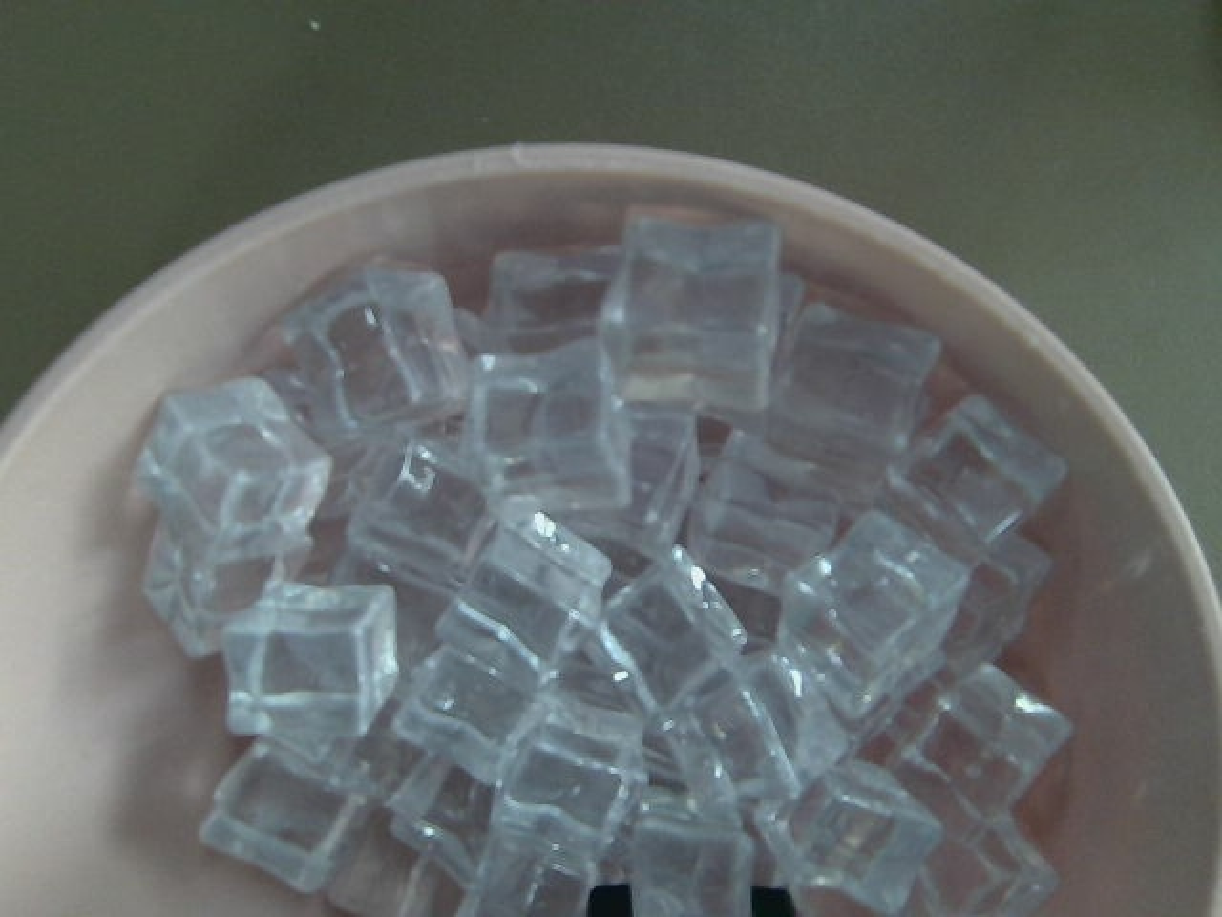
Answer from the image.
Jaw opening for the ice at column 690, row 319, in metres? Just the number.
0.026

